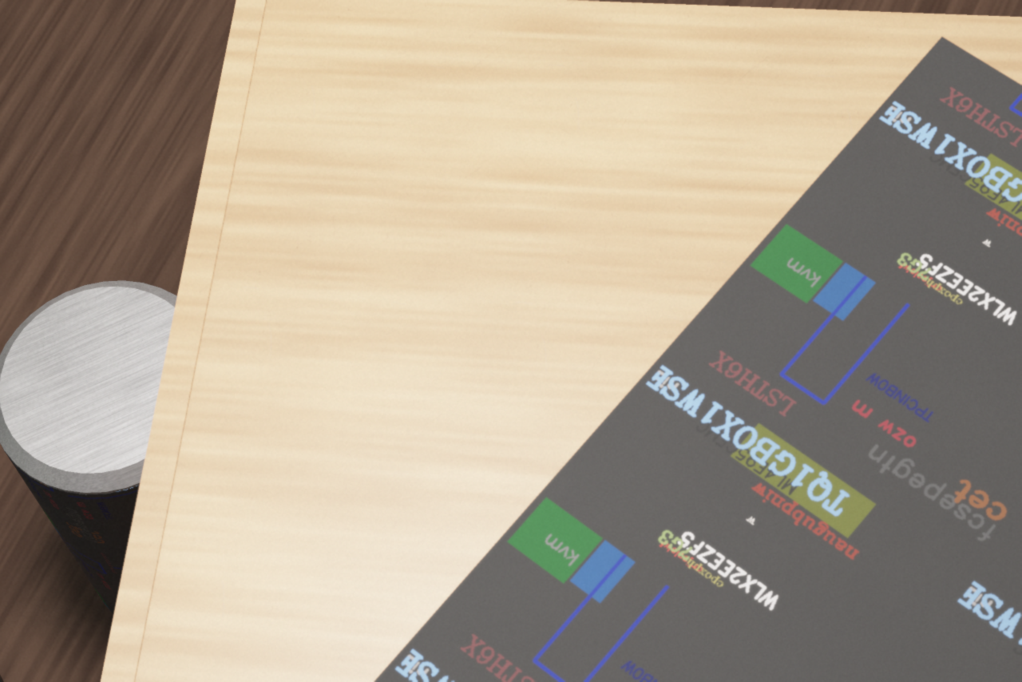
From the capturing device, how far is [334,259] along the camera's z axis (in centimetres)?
63.7

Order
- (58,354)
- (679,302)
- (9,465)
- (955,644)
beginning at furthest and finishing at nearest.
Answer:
(9,465), (58,354), (679,302), (955,644)

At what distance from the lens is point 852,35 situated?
646mm

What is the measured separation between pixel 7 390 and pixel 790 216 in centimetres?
28.7

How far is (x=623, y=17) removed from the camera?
0.656 m

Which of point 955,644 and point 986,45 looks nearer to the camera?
point 955,644

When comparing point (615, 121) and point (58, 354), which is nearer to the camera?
point (615, 121)

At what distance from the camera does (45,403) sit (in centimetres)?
81.3

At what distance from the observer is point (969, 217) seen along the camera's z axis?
60.8 centimetres

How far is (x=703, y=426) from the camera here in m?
0.594

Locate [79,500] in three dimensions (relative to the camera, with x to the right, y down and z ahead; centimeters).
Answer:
(-11.9, 4.4, 80.9)

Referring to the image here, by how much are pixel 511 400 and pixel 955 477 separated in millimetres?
96

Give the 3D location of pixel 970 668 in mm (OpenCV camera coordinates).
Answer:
(88, 63, 564)

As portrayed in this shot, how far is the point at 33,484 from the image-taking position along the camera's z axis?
81.6 centimetres

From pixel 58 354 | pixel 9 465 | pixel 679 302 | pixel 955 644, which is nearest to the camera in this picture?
pixel 955 644

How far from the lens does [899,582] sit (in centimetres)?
57.3

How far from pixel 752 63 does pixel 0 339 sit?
1.293ft

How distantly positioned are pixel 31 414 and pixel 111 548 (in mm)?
51

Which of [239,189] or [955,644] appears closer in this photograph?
[955,644]

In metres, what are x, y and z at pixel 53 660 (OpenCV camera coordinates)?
(-0.142, 0.099, 0.911)

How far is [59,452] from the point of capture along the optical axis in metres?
0.806

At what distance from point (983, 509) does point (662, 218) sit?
100mm

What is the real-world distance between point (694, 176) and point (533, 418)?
6.6cm
